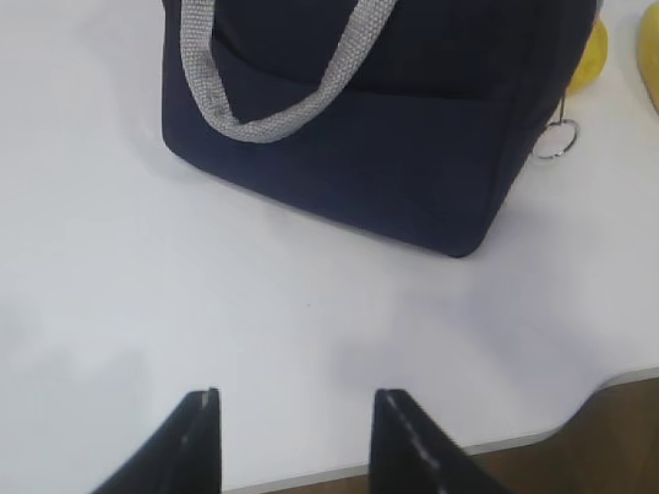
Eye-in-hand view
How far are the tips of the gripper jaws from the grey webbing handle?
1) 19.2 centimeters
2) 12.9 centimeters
1
